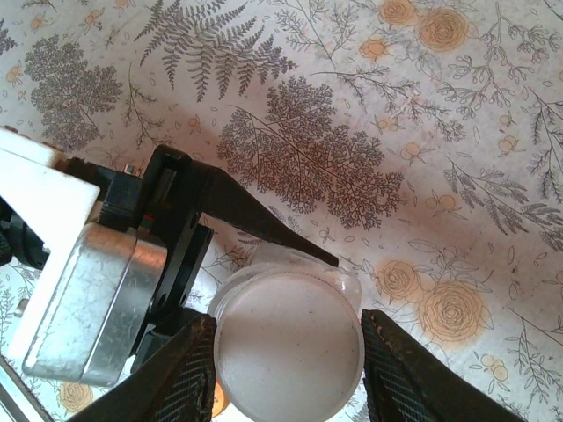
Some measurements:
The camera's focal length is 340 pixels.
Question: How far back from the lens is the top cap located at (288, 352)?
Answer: 9.6 centimetres.

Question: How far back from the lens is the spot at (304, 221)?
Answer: 26.4 centimetres.

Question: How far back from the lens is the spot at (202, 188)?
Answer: 16.4 centimetres.

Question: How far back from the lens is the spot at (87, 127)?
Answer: 31.1 centimetres.

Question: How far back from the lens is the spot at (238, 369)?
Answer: 9.5 centimetres.

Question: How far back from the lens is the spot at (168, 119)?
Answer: 29.9 centimetres.

